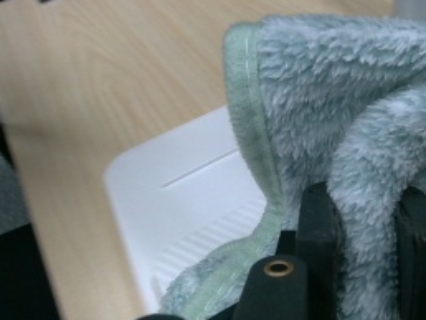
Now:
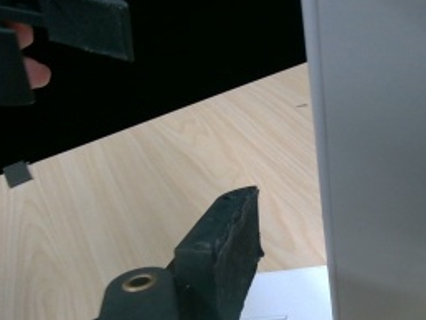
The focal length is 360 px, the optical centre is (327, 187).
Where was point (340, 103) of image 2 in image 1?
out of view
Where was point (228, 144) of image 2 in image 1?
out of view
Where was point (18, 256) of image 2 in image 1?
[72, 57]
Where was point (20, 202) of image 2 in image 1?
[56, 14]
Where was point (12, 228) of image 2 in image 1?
[56, 35]
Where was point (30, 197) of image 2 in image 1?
[66, 10]
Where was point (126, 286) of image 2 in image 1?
on the gripper
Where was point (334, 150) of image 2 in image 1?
moved
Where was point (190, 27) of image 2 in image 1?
out of view
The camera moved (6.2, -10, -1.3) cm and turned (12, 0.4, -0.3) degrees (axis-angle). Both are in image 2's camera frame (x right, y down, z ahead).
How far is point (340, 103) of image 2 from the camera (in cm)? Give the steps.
Match in image 1: out of view, so can't triangulate
Depth ≈ 5.6 cm
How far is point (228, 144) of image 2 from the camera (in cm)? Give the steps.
Match in image 1: out of view, so can't triangulate
Depth ≈ 40.8 cm
